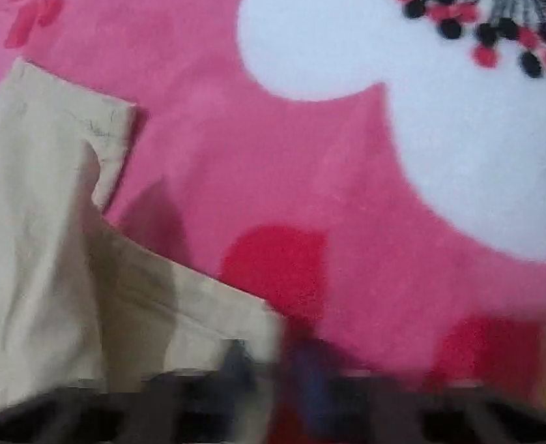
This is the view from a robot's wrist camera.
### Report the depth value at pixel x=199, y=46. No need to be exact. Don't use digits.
nineteen centimetres

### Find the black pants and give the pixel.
no black pants visible

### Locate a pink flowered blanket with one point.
x=250, y=47

